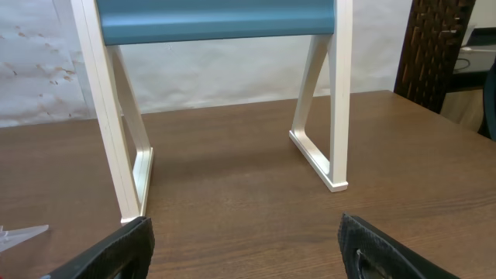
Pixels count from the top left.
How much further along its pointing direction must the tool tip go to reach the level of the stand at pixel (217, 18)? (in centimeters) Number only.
23.9
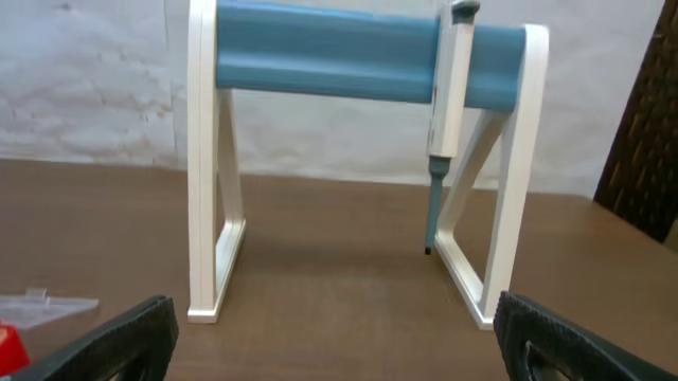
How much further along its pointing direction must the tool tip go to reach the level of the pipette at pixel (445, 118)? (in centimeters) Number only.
20.6
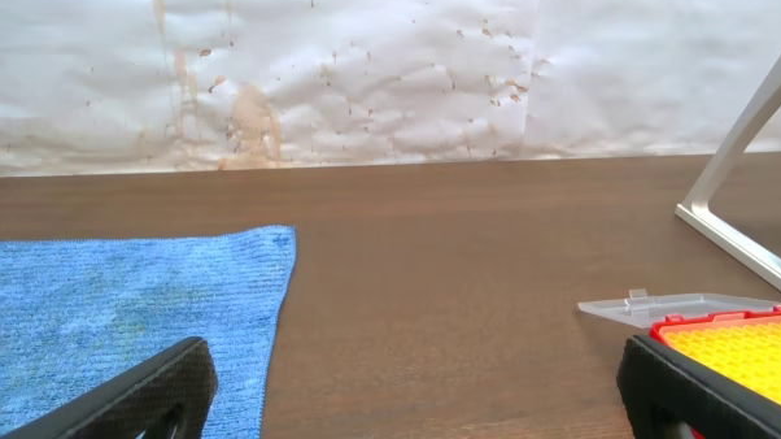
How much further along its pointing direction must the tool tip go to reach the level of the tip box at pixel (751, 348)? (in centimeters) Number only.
14.5
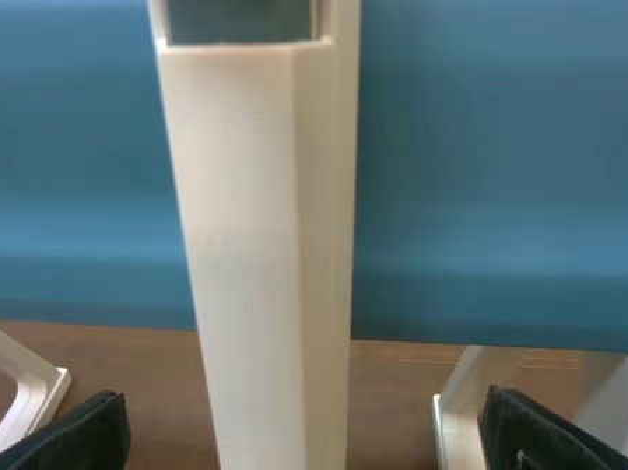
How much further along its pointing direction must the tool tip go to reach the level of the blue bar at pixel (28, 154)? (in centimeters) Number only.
2.2
